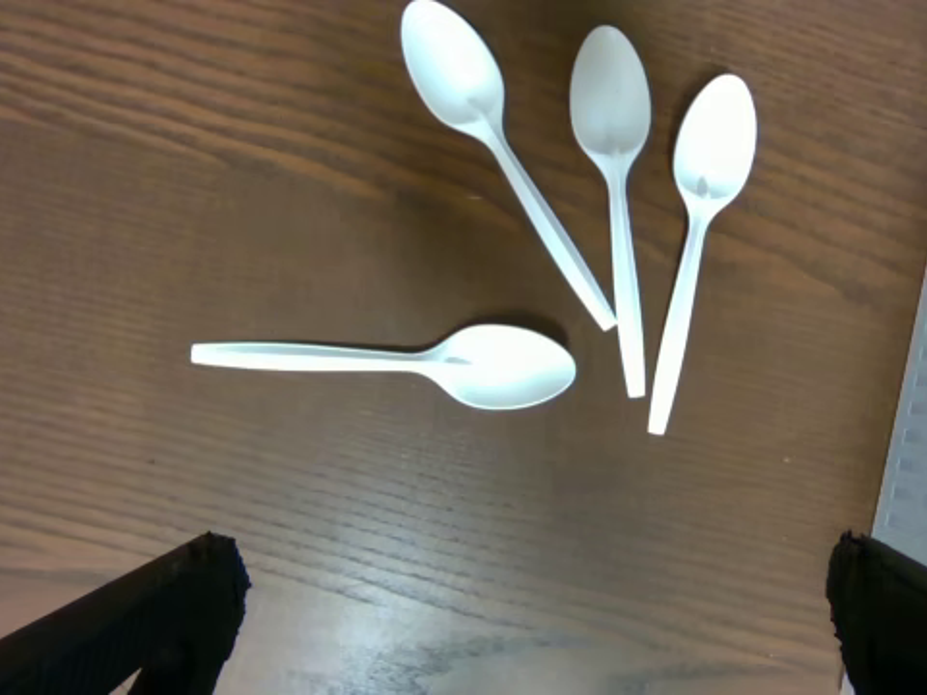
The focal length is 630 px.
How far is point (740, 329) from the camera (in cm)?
30.2
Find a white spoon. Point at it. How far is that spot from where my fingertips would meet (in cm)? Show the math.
Where the fingertips would meet: pixel (524, 569), depth ≈ 9.5 cm
White spoon: pixel (501, 367), depth ≈ 28.1 cm
Forward = object depth - fingertip depth = 28.1 - 9.5 = 18.6 cm
Right of the fingertips ≈ -1.2 cm
Down from the fingertips ≈ -2.5 cm
Distance = √(forward² + right² + down²) = √(18.6² + (-1.2)² + (-2.5)²) = 18.8 cm
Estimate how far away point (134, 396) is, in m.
0.27
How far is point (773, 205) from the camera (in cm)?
30.5
